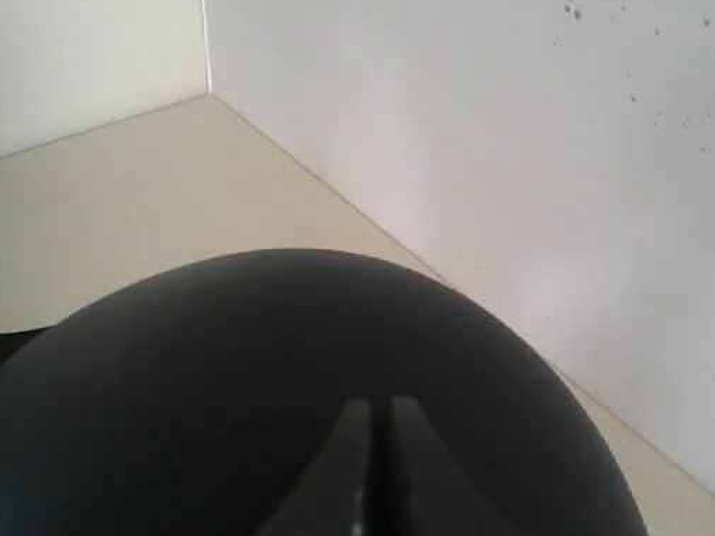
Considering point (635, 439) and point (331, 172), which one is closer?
point (635, 439)

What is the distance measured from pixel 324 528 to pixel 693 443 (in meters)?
0.594

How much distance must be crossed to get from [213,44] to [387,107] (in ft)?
1.195

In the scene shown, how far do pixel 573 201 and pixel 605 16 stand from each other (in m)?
0.152

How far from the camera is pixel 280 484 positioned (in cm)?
13.2

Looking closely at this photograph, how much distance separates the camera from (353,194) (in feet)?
2.763

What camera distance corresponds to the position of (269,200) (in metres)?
0.843

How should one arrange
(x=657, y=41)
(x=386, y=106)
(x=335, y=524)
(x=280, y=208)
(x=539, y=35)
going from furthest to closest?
(x=280, y=208) → (x=386, y=106) → (x=539, y=35) → (x=657, y=41) → (x=335, y=524)

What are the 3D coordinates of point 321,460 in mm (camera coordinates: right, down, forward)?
(-5, 26, 94)

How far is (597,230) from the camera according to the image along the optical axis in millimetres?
569

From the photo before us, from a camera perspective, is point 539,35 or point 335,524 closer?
point 335,524

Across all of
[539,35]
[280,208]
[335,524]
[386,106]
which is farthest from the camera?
[280,208]

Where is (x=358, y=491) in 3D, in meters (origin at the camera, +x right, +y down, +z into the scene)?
(0.000, 0.028, 0.086)

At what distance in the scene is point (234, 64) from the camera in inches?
37.16

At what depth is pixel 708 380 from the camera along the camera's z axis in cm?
54.4

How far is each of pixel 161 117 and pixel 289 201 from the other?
25.3 cm

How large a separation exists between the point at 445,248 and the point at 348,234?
12.7cm

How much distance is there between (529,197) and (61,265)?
1.563ft

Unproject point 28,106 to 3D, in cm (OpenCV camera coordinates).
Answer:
(-39.1, -19.3, 84.7)

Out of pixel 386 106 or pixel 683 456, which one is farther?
pixel 386 106

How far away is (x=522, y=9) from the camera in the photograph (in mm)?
541

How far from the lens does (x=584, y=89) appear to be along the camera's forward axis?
52.5 centimetres

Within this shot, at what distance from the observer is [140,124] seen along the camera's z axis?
0.944 metres
